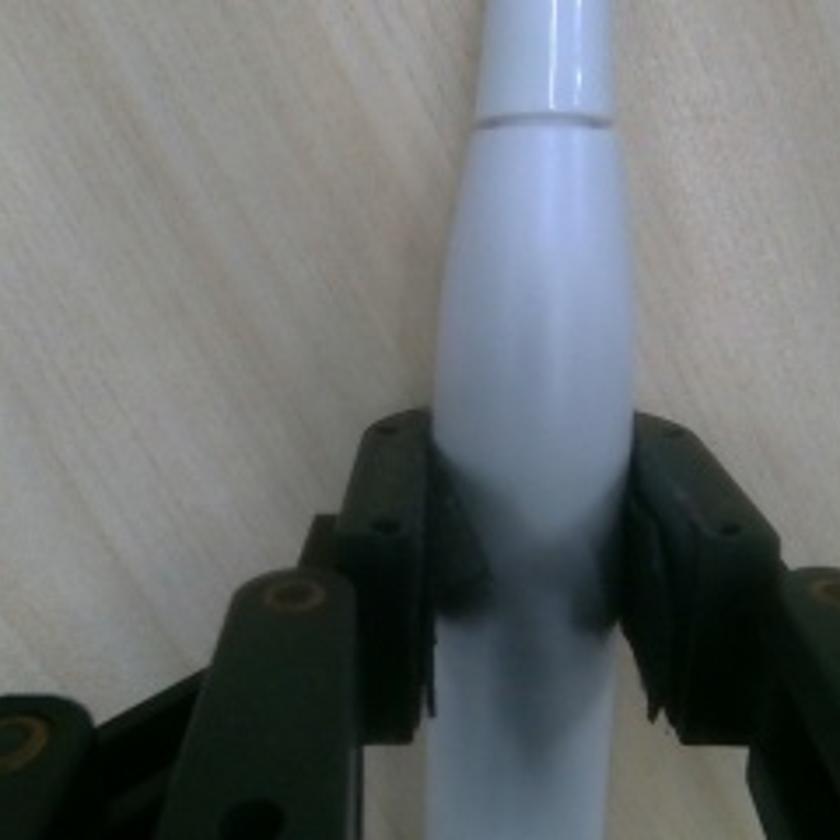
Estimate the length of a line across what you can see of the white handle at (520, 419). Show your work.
True span ≈ 2.2 cm
Endpoints: (434, 418), (630, 422)
Span in pixels = √((630 - 434)² + (422 - 418)²) = 196 px
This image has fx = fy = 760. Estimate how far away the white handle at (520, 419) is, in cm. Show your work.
Distance = focal length × true span / span in pixels = 760 × 2.2 / 196 = 8.5 cm
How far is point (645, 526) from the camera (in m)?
0.083
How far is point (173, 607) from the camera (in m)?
0.124
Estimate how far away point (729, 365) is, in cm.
11.3
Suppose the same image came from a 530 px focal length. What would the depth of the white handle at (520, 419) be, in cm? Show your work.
Distance = focal length × true span / span in pixels = 530 × 2.2 / 196 = 5.9 cm
